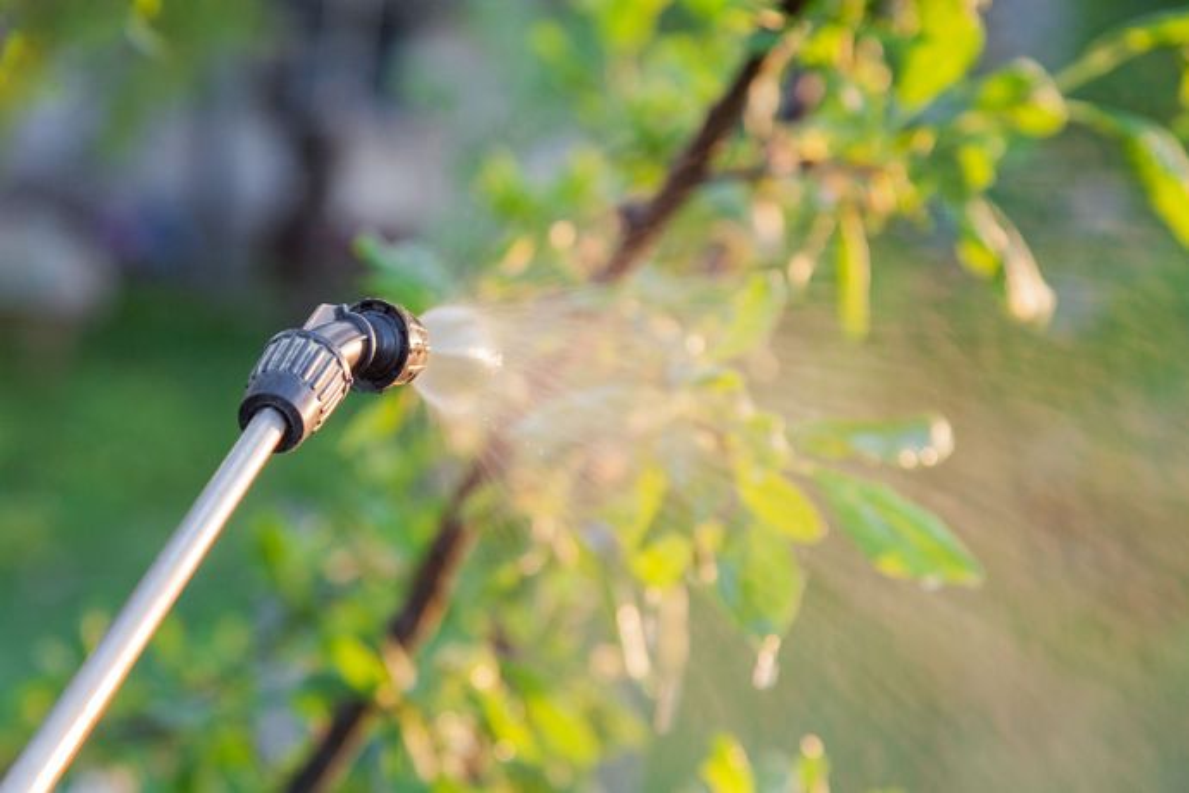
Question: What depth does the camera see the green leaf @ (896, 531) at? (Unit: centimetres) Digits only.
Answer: 71.4

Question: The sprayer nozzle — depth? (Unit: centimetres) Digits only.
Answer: 62.0

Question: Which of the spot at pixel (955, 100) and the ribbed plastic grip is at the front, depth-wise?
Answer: ribbed plastic grip

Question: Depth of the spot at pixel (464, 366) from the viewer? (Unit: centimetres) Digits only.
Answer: 74.5

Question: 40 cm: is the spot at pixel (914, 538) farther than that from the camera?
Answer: Yes

